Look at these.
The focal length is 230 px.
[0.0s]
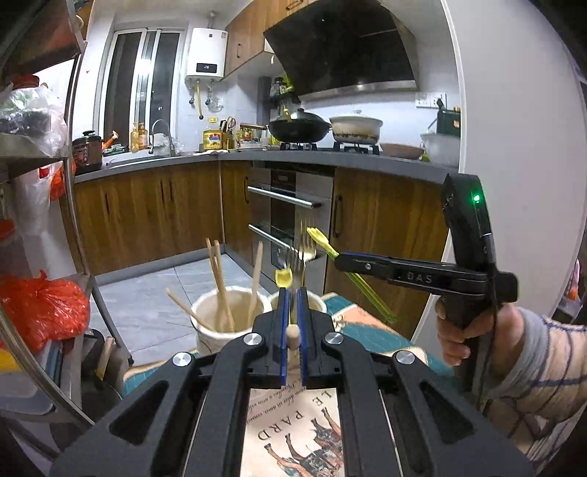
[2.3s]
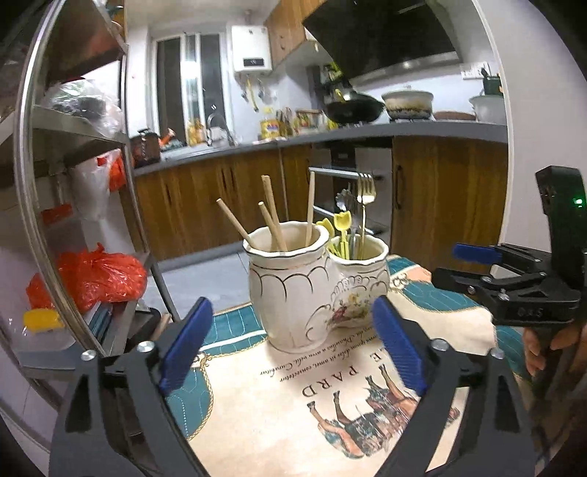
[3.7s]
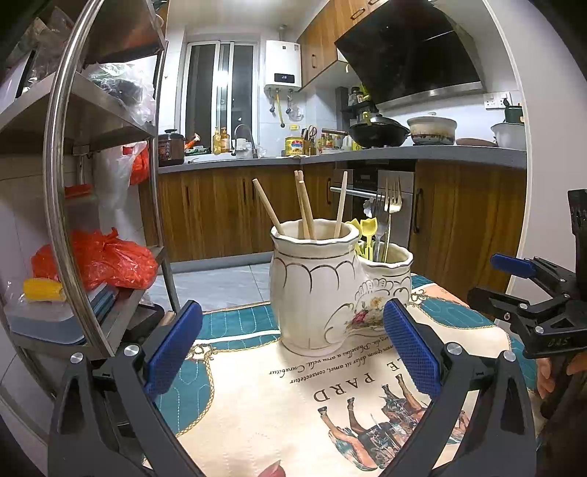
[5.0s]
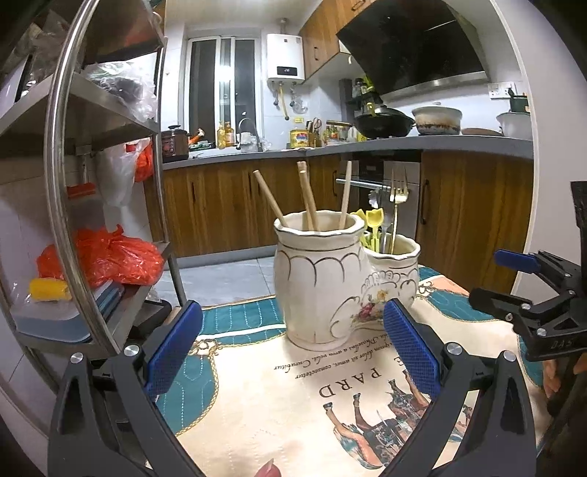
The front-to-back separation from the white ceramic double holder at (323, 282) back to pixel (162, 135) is 1138 mm.
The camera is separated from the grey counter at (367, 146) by 856 mm.
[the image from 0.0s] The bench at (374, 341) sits 335 mm from the camera.
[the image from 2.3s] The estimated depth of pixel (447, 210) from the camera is 517 mm.
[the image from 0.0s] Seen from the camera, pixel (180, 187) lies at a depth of 1370 mm.
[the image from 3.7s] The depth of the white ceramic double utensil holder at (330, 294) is 189 mm.
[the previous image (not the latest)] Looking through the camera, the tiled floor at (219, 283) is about 1434 mm away.
